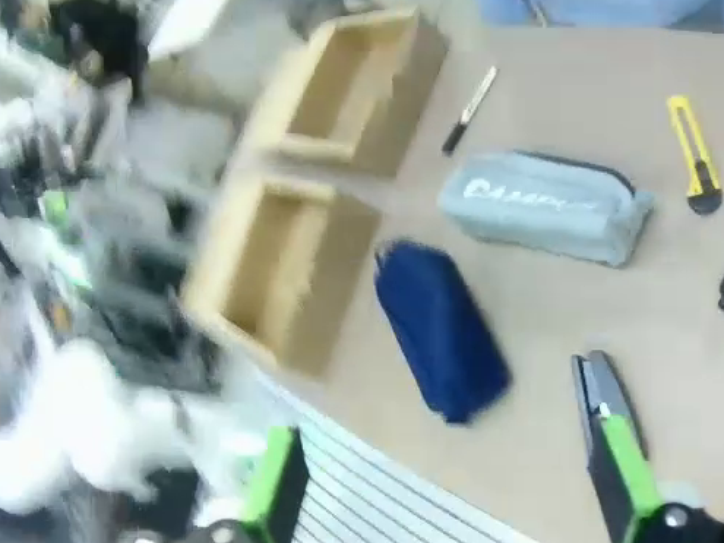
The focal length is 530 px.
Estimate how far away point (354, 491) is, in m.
0.82
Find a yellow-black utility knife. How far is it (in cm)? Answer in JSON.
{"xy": [704, 193], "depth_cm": 45.8}
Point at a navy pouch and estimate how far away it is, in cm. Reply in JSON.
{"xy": [454, 357], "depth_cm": 51.5}
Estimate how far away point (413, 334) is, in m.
0.60
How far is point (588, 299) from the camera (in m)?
0.52
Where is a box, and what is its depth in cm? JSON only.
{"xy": [342, 103], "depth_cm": 85.1}
